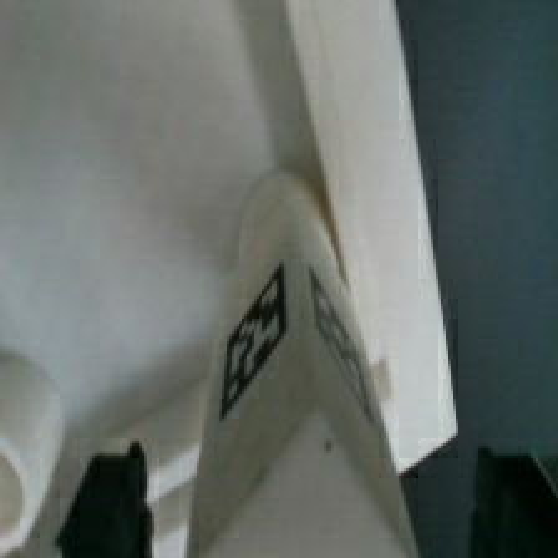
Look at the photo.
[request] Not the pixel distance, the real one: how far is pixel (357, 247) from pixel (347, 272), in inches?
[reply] 0.2in
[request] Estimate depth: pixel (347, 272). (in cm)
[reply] 12.7cm
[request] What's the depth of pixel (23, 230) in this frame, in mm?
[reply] 146mm
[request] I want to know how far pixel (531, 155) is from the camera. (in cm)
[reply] 15.2cm
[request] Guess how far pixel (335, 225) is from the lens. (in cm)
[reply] 12.6cm
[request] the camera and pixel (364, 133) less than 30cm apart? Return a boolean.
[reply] true
